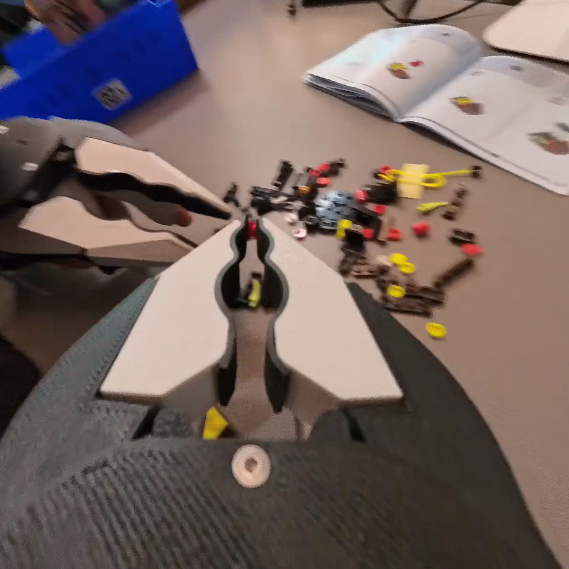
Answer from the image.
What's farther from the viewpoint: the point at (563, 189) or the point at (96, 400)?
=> The point at (563, 189).
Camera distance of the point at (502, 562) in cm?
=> 4.8 centimeters.
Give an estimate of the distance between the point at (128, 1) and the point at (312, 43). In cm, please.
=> 29.4 centimeters.
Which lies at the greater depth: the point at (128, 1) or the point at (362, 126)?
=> The point at (128, 1).
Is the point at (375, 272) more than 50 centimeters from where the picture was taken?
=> No.
